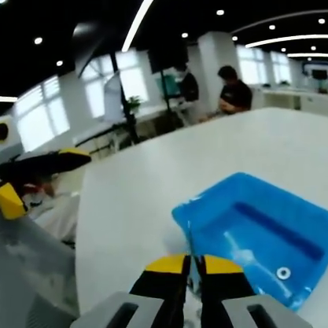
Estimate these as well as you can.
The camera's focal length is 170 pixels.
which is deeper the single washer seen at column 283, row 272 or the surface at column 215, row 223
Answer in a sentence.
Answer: The surface at column 215, row 223 is further away.
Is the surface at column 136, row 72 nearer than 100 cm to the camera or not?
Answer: No.
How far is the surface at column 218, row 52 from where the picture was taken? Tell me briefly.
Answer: Close to 278 cm.
